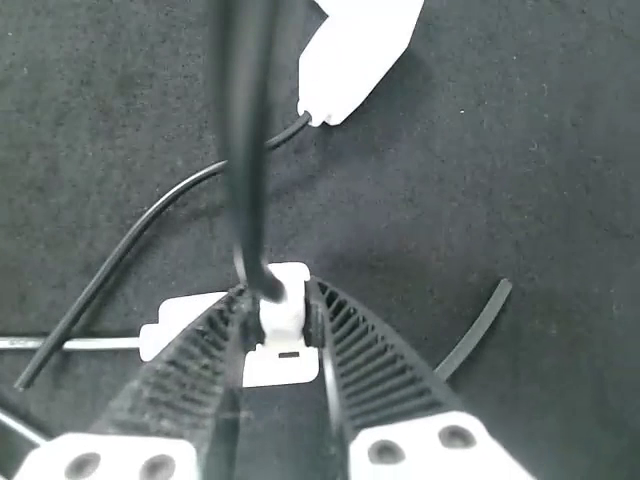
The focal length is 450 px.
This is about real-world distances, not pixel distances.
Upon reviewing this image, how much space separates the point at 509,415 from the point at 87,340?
0.15m

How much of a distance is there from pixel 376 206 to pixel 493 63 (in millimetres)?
72

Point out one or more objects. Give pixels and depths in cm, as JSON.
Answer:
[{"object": "white two-prong plug", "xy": [278, 324], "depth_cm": 12.2}]

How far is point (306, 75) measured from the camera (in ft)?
0.53

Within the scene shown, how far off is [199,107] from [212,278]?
0.06 metres

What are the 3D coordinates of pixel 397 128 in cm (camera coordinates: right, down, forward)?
(3.1, -3.9, 16.8)

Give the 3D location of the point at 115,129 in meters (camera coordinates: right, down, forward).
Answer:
(-0.070, -0.037, 0.161)

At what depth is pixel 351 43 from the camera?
0.16 meters

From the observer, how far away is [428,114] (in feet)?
0.56

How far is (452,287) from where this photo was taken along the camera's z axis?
0.535 feet

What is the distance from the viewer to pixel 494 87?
6.80 inches

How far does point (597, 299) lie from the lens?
0.17 metres

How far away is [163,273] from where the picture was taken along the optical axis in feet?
0.51

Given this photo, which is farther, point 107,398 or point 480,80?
point 480,80

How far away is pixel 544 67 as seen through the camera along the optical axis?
0.574 ft

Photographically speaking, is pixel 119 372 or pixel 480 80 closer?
pixel 119 372

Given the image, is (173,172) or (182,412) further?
(173,172)

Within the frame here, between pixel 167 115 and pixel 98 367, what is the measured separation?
0.09 metres
